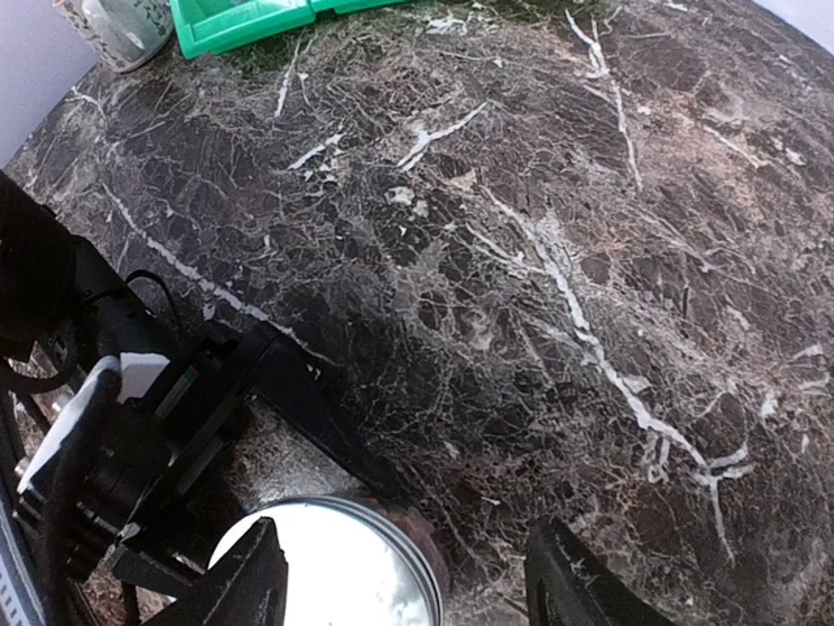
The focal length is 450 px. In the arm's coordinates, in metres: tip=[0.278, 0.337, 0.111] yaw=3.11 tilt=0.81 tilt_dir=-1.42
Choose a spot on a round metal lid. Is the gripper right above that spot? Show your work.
Round metal lid: pixel (357, 573)
Going straight down, the gripper lands at: (450, 506)
Error right in the picture ≈ -0.023 m
Error up in the picture ≈ -0.019 m
Picture right, in the arm's axes = (cos(yaw), sin(yaw)) = (cos(3.11), sin(3.11)) = (-1.000, 0.032)
Picture up, in the arm's axes = (-sin(yaw), cos(yaw)) = (-0.032, -1.000)
Move = error right * picture right + error up * picture up = -0.023 * (-1.000, 0.032) + (-0.019) * (-0.032, -1.000) = (0.024, 0.018) m
Target = tip + move = (0.278, 0.337) + (0.024, 0.018) = (0.302, 0.355) m
Distance to move = sqrt(0.024^2 + 0.018^2) = 0.030 m
Lined up (within 0.02 m)? 0.030 >= 0.02, so no
